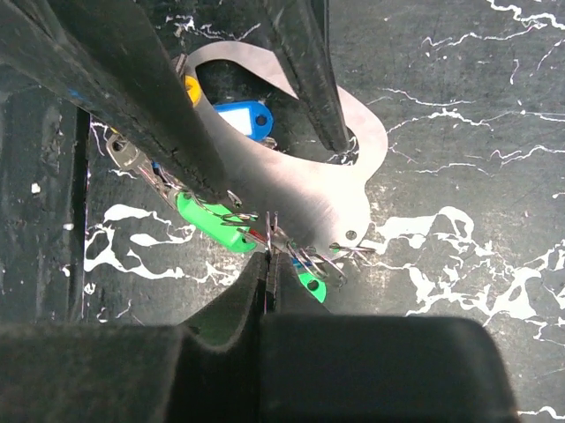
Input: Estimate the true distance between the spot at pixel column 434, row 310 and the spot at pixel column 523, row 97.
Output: Just about 12.3 cm.
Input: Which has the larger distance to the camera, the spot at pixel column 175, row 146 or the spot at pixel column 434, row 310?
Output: The spot at pixel column 434, row 310.
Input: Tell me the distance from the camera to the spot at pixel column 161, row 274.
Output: Roughly 21.6 cm.
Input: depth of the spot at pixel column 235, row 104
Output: Its depth is about 20.6 cm.
